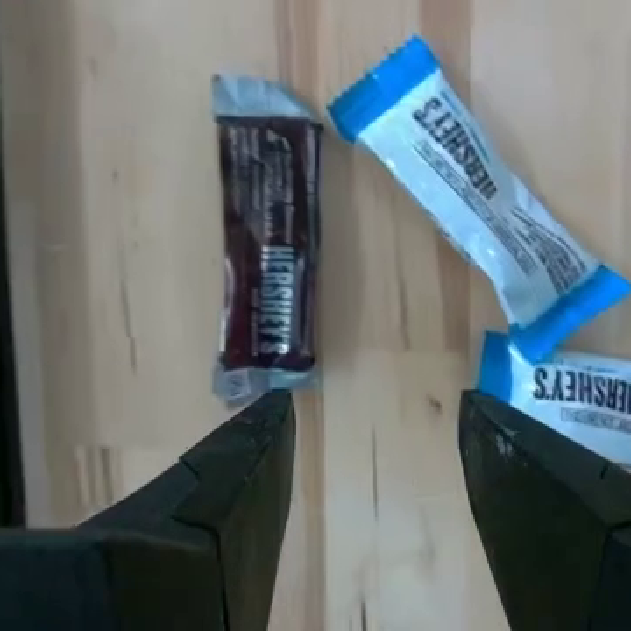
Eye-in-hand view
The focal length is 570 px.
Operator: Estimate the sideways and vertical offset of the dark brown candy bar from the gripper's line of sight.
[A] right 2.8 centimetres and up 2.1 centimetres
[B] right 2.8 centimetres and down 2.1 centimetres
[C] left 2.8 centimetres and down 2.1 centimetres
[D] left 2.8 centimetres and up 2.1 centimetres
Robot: [D] left 2.8 centimetres and up 2.1 centimetres
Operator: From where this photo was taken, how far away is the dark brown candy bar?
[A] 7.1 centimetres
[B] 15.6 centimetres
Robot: [B] 15.6 centimetres
